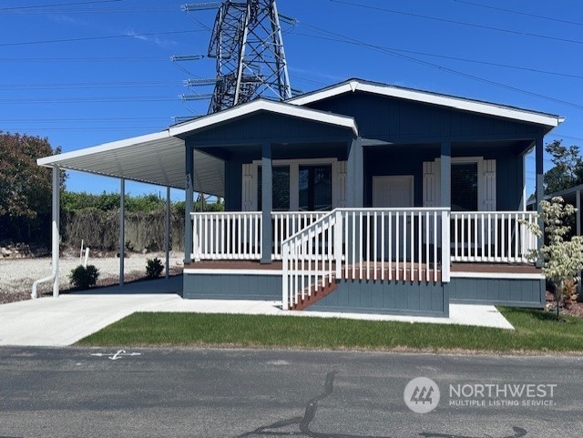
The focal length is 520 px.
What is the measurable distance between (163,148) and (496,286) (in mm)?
8468

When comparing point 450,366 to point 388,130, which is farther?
point 388,130

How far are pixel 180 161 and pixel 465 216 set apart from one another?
8004mm

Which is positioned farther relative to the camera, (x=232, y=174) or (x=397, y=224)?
(x=232, y=174)

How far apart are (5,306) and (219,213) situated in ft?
16.6

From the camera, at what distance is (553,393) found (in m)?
5.50

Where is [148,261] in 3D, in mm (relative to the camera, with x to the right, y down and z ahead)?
(-5083, 1527, 18656)

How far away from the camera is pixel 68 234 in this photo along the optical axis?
2912 centimetres

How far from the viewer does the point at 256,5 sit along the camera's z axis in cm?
3934

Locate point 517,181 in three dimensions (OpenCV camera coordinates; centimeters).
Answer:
(559, -92, 1292)

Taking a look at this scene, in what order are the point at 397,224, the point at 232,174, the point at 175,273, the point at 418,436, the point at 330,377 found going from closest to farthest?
the point at 418,436 → the point at 330,377 → the point at 397,224 → the point at 232,174 → the point at 175,273

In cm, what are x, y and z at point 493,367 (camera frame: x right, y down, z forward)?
(252, 186, 655)

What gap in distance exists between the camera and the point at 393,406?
16.8 ft

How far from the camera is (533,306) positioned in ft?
35.6

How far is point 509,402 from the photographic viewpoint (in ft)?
17.2

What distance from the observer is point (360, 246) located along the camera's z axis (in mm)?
10594

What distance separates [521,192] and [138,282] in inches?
460

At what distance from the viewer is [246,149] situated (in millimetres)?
13914

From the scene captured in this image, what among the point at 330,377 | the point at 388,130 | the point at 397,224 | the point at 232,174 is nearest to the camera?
the point at 330,377

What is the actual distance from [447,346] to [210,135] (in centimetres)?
706

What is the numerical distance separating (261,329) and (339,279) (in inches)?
89.2

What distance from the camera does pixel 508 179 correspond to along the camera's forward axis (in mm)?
13000
